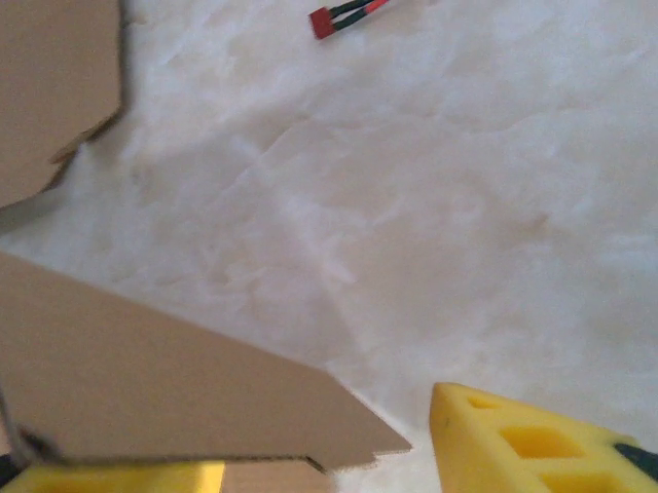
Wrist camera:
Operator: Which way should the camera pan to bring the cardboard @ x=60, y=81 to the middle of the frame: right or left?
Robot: left
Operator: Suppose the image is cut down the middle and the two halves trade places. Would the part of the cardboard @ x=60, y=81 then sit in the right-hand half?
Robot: yes
